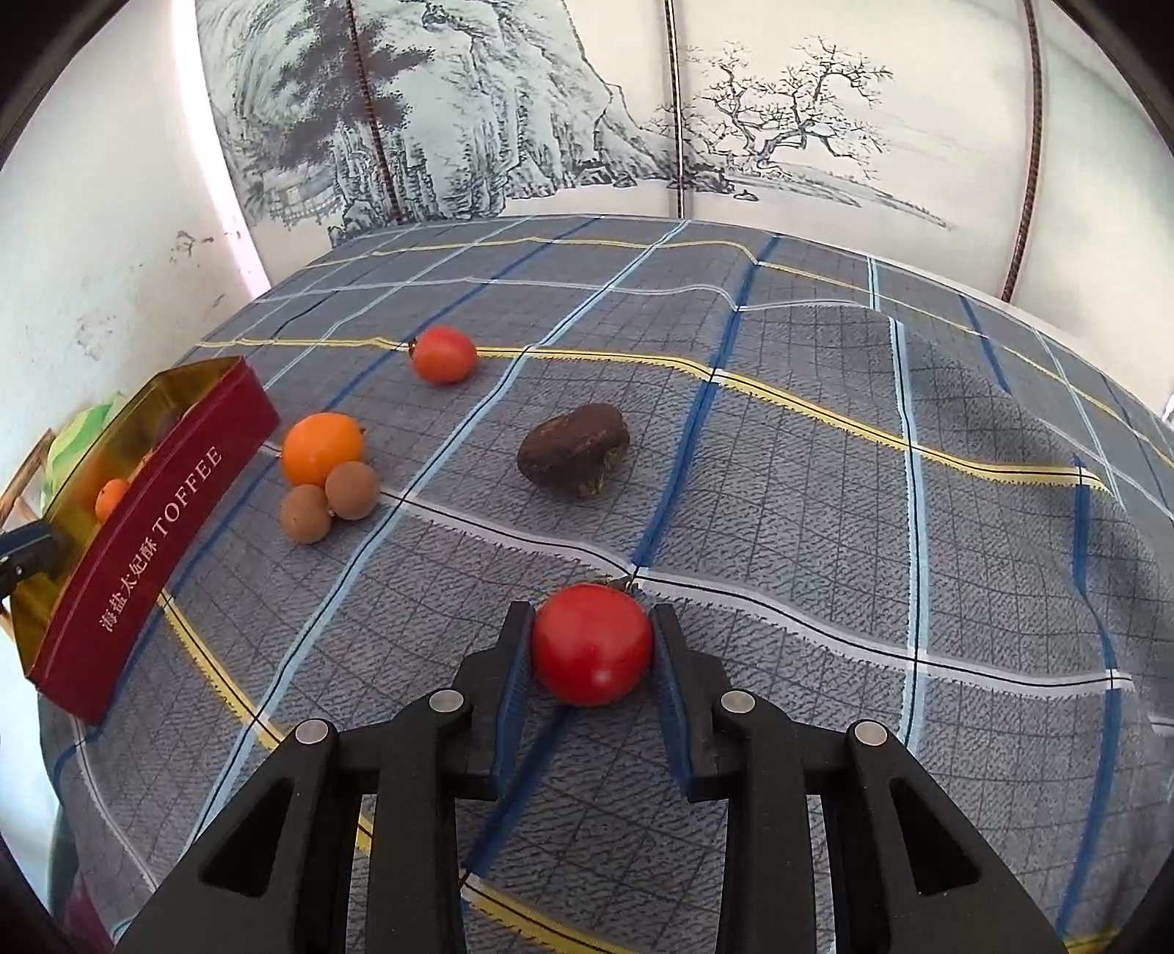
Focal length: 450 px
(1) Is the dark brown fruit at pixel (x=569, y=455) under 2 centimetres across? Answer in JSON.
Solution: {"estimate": false}
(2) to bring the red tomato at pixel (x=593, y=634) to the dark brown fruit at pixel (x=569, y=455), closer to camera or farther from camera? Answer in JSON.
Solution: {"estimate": "farther"}
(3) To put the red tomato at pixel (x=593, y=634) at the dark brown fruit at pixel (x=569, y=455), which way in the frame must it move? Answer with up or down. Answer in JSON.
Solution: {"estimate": "up"}
